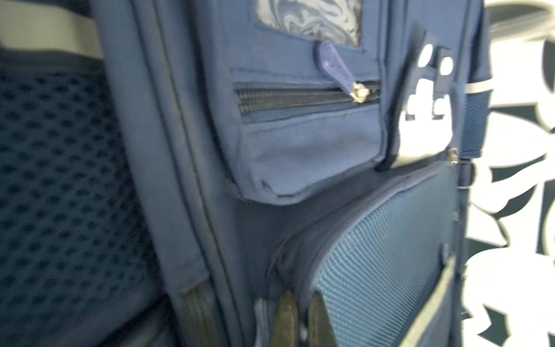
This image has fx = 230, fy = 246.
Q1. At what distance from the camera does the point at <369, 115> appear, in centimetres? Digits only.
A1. 12.6

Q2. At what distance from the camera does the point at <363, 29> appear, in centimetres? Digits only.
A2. 11.6

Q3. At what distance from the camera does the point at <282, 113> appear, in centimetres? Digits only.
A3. 8.7

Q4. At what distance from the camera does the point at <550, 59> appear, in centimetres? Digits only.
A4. 44.6

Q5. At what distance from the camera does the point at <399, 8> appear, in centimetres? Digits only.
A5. 13.3

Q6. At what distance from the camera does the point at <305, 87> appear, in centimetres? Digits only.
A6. 9.4

